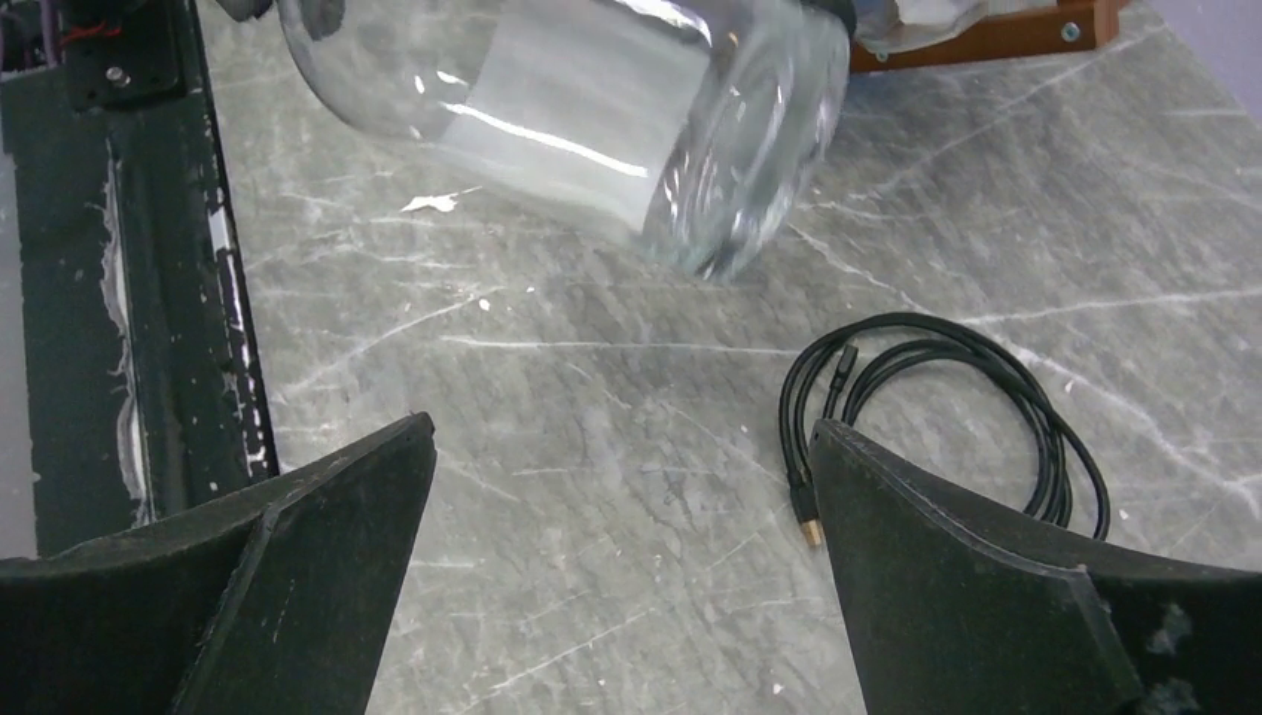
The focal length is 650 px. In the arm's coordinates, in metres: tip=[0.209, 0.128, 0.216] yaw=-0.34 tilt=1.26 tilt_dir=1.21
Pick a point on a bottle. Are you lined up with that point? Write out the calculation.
Bottle: at (637, 112)
Where the gripper would land if lowered vertically: (614, 541)
Offset right in the image ≈ 0.004 m
Offset up in the image ≈ 0.097 m
Image right, in the arm's axes = (cos(yaw), sin(yaw)) = (cos(-0.34), sin(-0.34)) = (0.943, -0.333)
Image up, in the arm's axes = (-sin(yaw), cos(yaw)) = (0.333, 0.943)
Move = offset right × image right + offset up × image up = 0.004 × (0.943, -0.333) + 0.097 × (0.333, 0.943) = (0.036, 0.090) m
New position = tip + move = (0.209, 0.128) + (0.036, 0.090) = (0.245, 0.218) m
Distance to move = √(0.036² + 0.090²) = 0.097 m
Lined up (within 0.02 m)? 0.097 ≥ 0.02, so no
